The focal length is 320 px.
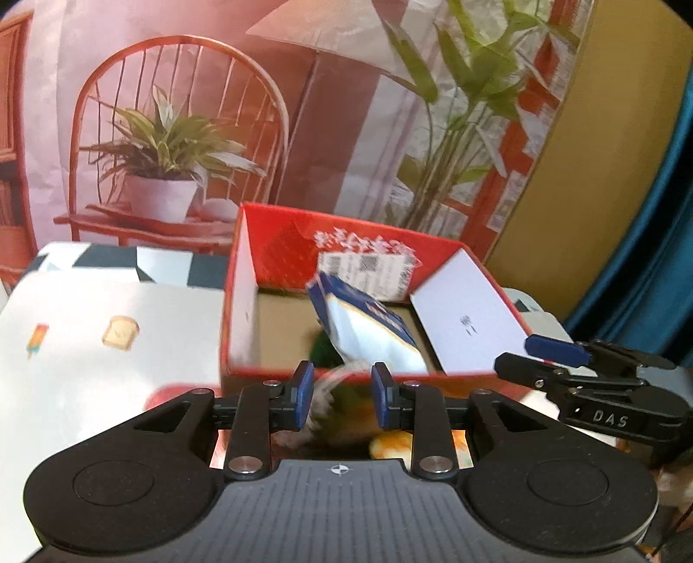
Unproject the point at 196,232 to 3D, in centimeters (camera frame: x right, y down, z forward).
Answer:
(-27.6, -11.6, 56.9)

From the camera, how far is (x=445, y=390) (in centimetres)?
23.5

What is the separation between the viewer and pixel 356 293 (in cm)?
33.9

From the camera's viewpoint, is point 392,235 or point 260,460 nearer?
point 260,460

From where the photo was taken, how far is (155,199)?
504mm

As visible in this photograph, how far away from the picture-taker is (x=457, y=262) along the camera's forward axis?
0.434m

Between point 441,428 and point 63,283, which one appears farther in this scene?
point 63,283

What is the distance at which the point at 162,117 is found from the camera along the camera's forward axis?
0.413 meters

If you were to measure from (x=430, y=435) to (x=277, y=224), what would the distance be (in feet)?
1.079

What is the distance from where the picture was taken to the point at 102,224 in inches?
19.83

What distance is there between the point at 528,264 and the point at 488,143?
0.321 metres

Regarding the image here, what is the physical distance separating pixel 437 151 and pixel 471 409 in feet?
1.863

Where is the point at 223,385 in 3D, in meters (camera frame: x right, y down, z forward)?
(-0.071, 0.057, 0.183)

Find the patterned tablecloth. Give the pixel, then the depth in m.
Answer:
[87, 347], 0.276 m

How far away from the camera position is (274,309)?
15.93 inches

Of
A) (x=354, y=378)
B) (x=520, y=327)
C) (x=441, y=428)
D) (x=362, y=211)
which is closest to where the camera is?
(x=441, y=428)

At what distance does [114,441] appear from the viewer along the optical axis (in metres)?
0.056

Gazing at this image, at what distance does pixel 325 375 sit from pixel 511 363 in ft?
0.402
